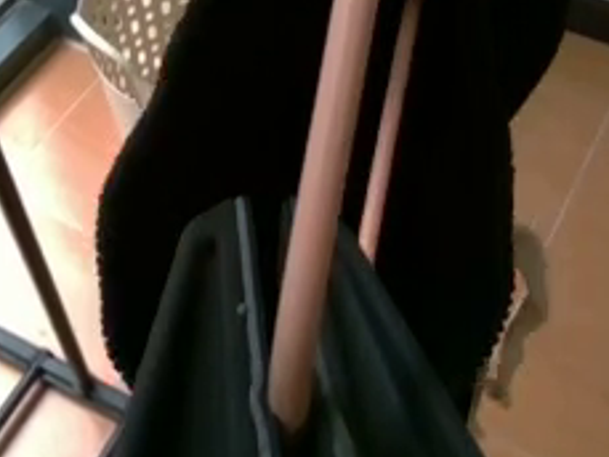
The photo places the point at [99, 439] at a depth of 1.20 metres.
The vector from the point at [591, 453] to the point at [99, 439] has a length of 0.69 metres.
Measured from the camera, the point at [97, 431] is 1.21 metres away.
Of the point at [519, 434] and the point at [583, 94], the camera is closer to the point at [519, 434].
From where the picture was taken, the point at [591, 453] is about 1.24 metres away.
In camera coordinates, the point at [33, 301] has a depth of 1.34 metres.
